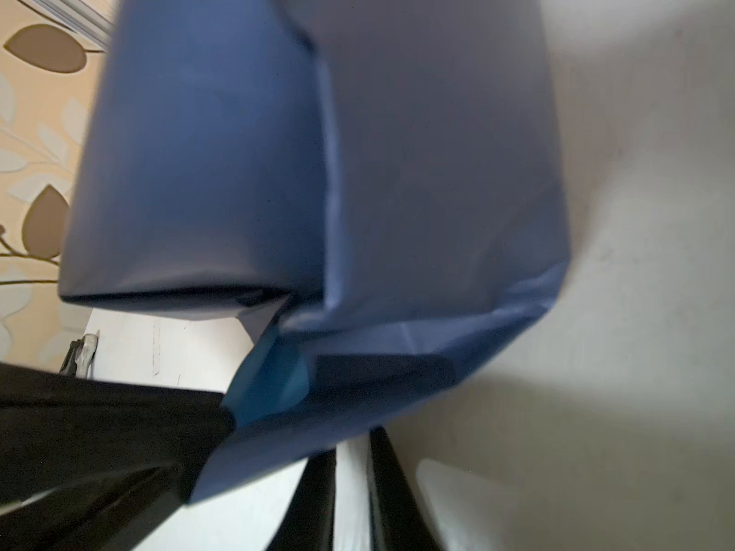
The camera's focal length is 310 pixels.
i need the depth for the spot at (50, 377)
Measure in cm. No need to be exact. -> That's 6 cm.
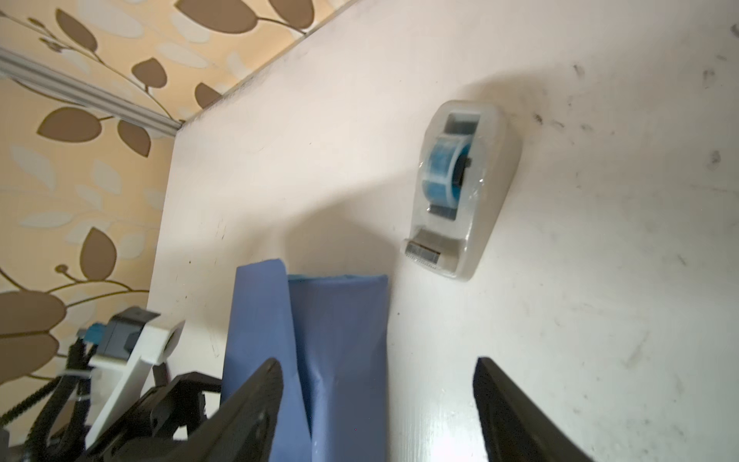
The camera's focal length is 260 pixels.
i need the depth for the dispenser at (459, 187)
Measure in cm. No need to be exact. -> That's 17 cm.
